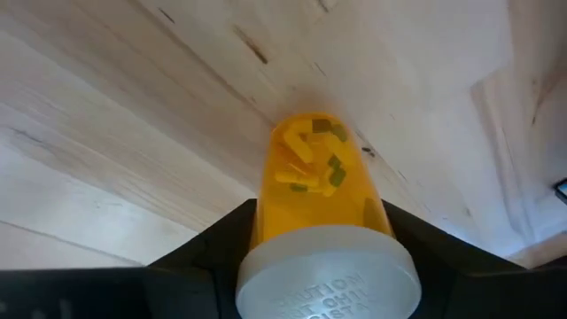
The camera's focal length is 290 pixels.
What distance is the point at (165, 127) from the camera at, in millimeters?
~115 millimeters.
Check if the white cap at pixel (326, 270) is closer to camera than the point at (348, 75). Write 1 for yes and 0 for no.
1
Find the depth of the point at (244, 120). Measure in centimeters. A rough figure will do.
~12 centimeters.
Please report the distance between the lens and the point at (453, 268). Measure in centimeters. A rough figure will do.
~6 centimeters.
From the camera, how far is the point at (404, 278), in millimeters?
~64 millimeters.
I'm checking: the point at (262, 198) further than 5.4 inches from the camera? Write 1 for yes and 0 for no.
0
